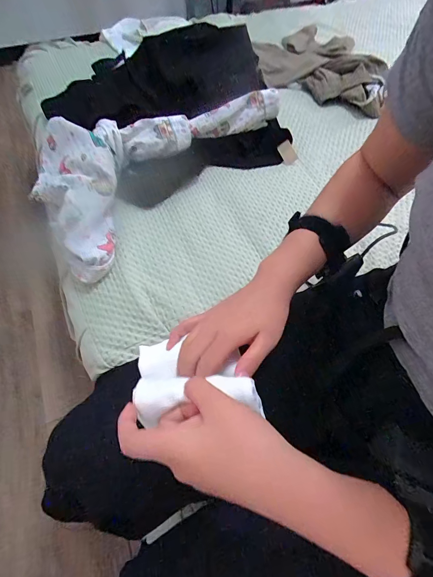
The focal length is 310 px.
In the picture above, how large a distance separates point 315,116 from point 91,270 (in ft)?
2.36

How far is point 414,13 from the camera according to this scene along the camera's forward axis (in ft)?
3.86

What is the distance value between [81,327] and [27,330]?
0.67 meters

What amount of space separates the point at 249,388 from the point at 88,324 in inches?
13.56

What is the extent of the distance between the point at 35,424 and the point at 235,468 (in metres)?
0.93

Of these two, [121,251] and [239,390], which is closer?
[239,390]

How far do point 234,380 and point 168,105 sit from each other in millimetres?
1026

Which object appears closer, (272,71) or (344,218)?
(344,218)

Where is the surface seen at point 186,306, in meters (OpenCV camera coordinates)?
(-0.052, 0.031, 0.542)

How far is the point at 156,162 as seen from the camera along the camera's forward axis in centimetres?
67.8

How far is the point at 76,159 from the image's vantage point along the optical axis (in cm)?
59.3

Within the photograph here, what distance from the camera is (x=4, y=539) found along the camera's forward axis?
0.74 m

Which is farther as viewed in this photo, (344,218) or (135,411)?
(344,218)

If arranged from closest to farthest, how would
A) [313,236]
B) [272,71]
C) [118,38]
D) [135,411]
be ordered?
[135,411] → [313,236] → [272,71] → [118,38]

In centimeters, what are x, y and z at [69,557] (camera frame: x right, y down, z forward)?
(-34.0, 62.4, 72.4)

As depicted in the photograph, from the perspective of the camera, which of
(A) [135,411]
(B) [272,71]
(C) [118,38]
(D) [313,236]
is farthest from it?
(C) [118,38]

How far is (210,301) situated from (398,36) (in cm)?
133.5

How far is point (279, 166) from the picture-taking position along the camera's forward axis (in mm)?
733

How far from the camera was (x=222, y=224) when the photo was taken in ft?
2.12

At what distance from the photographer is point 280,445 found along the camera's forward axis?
0.709 feet

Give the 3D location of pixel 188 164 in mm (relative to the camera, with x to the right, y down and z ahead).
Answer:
(-65, -288, 725)

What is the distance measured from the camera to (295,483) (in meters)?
0.21

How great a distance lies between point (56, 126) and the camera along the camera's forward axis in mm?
627
